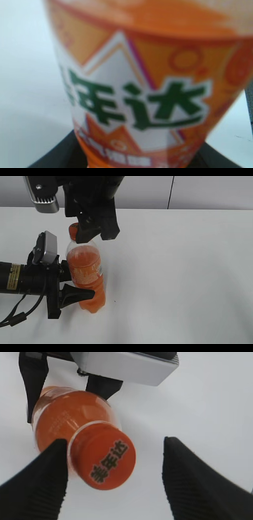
How far left or right, up or down, and forward or back must the fingertips move to reach the cap at (105, 455) in millimetres? Digits only. Use signs: + is right and down and forward. [-6, -8, -9]
